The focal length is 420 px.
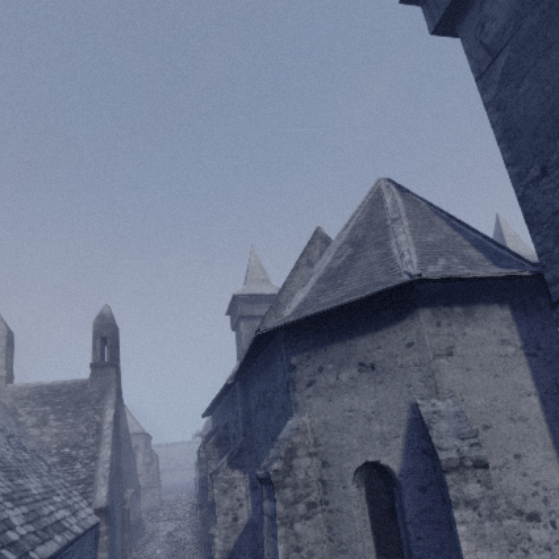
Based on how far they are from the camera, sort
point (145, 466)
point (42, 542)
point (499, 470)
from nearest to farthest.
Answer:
point (499, 470) < point (42, 542) < point (145, 466)

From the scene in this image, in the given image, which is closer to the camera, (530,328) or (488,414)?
(488,414)

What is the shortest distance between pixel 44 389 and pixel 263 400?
13.7 m

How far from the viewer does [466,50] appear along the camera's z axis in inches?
423

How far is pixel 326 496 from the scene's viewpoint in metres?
8.67

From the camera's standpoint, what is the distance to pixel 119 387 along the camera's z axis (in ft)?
68.8

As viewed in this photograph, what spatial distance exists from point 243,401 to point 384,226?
832 cm

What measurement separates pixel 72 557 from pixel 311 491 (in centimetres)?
711

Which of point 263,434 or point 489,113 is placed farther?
point 263,434

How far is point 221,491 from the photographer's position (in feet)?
45.6

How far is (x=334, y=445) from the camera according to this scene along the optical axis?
886cm

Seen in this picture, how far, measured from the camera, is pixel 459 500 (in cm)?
646

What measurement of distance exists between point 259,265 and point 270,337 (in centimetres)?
2251

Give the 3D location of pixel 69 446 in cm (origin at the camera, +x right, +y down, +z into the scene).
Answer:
(-890, 708, 1643)

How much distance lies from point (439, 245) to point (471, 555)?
6.19 metres

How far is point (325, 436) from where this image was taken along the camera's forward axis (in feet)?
29.7

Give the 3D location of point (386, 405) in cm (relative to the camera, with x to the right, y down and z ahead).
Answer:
(211, 257, 843)

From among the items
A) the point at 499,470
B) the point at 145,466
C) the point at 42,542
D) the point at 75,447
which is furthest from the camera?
the point at 145,466

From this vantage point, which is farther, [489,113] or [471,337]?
[489,113]

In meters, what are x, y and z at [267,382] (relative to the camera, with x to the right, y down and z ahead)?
(-0.38, 3.07, 12.16)

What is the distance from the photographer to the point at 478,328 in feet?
28.4

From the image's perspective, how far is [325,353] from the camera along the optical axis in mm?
9556

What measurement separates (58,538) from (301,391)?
6.78 metres
